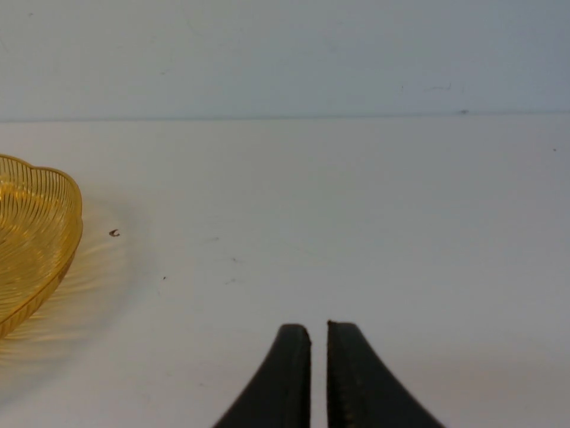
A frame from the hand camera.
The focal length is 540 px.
how far is pixel (107, 113) from pixel (247, 201) in real life
(Unit: centimeters) No need to be exact.
23 cm
How far off is pixel (95, 236) from whoever took this picture, in centimeters? No need to be exact.
41 cm
Where along the depth axis is pixel (107, 113), counting from the camera, in centimeters? No need to be exact.
58 cm
How far is pixel (247, 201) from me, looking through this camera, in centimeters? No need to be exact.
44 cm
How far away from the viewer does pixel (39, 25) sit, in centimeters? No need to be exact.
53 cm
How much distance separates the camera from pixel (16, 28), in centimeters? No need to be exact.
53 cm
How far does pixel (18, 106) lie from the point of view of this shot, in centimeters? No need to be exact.
58 cm
